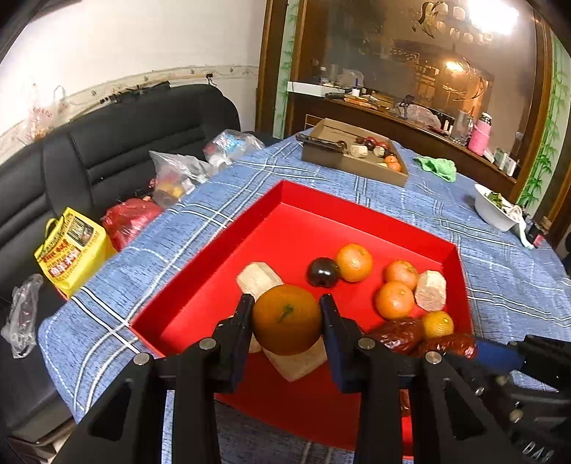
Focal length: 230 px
### Which one is farther, camera-wise: the spot at pixel (x=374, y=230) or the spot at pixel (x=192, y=187)? Format: JSON
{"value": "spot at pixel (x=192, y=187)"}

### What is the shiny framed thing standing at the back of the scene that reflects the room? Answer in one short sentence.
It is a mirror.

### The spot at pixel (x=244, y=129) is how far from the camera? [cm] Format: JSON
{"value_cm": 149.1}

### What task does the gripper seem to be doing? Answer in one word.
Grasping

### Compare the orange at pixel (x=287, y=319) with the red tray at pixel (x=229, y=247): which one is closer to the camera? Format: JSON
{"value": "orange"}

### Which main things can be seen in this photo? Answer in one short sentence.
There is a red box holding round orange items and other objects, a cardboard box, a bowl, plastic bags, a patterned cloth, a dark seat, a mirror and a black gripper.

### Compared with the spot at pixel (x=303, y=317), is the spot at pixel (x=280, y=392) farther from the camera? Format: JSON
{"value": true}

